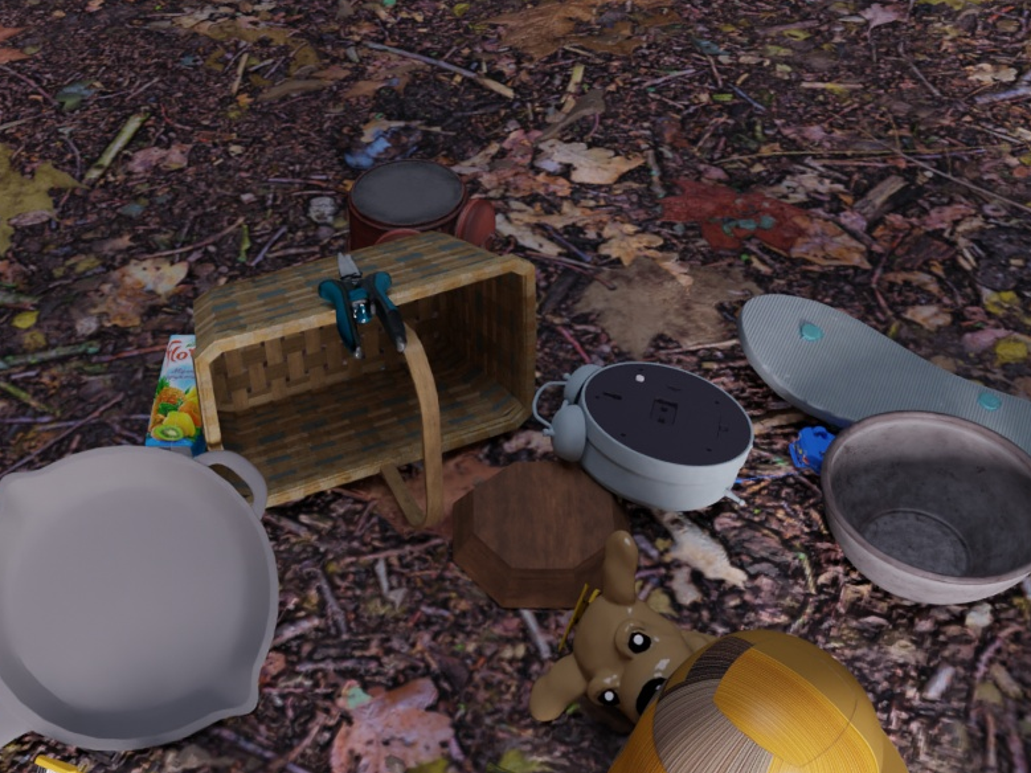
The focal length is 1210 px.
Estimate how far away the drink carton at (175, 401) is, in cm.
94.4
